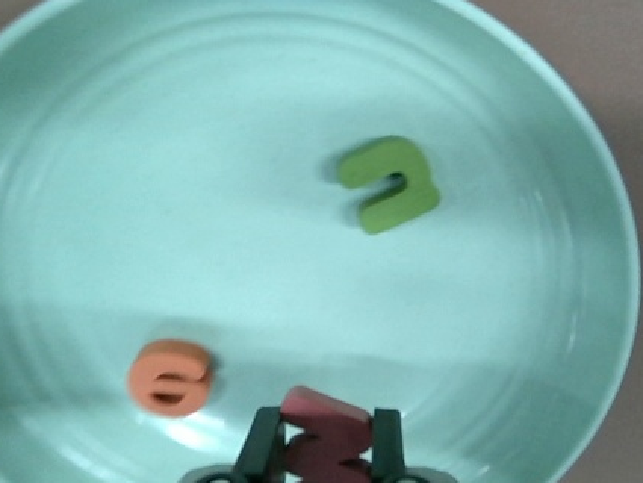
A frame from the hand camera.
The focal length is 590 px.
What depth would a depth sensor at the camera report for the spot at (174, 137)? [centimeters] 16.3 centimeters
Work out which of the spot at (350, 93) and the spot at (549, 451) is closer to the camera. the spot at (350, 93)
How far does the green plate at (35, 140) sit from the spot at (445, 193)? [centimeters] 11.1 centimeters
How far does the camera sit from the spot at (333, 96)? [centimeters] 15.6 centimeters
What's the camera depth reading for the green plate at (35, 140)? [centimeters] 15.9 centimeters
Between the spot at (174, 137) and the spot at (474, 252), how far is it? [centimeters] 9.2 centimeters
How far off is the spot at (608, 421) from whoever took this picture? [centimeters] 20.1 centimeters
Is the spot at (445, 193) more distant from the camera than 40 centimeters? no
